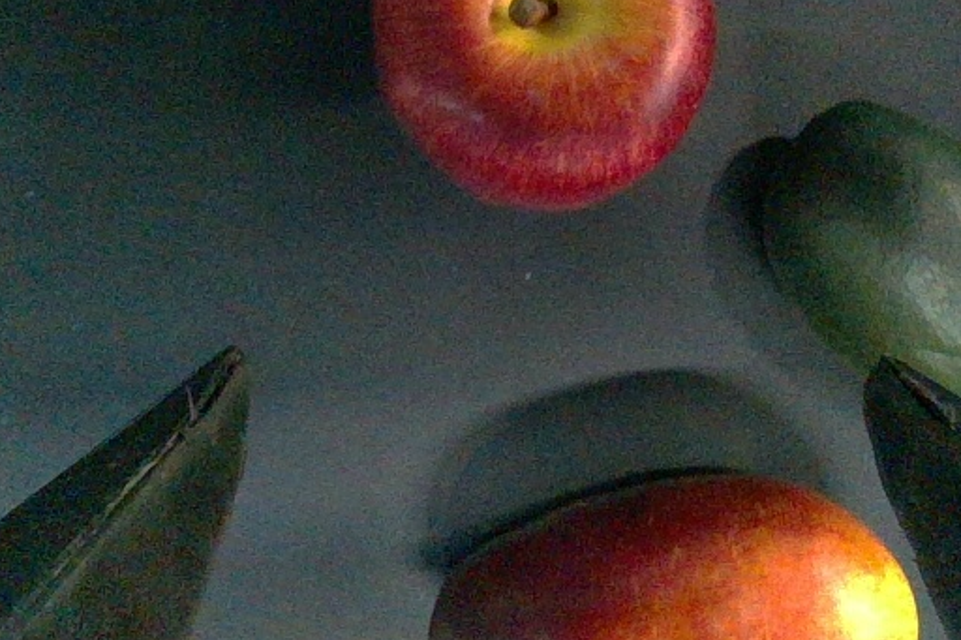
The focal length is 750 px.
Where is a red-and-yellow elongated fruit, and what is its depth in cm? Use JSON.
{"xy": [684, 569], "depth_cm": 17.5}
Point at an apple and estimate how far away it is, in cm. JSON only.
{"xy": [543, 29], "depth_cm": 15.6}
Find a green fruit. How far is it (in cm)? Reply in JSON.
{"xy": [918, 252], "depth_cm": 17.5}
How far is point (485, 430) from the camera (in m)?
0.213
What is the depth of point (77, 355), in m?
0.210
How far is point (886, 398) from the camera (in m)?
0.096
